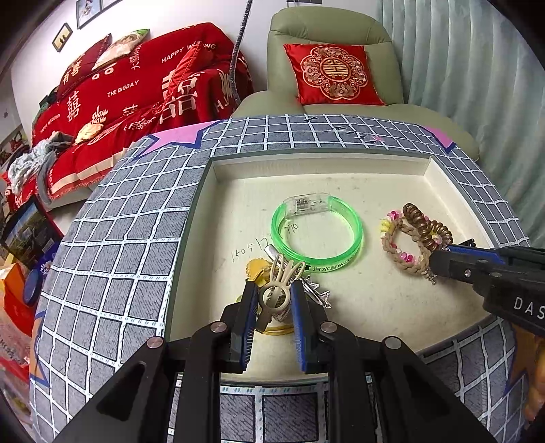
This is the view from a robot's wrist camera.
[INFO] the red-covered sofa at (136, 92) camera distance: 38 in
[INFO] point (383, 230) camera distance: 7 in
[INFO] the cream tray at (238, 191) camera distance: 9 in
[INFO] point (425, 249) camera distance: 6 in
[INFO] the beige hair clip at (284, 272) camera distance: 5 in
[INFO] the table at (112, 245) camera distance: 7 in
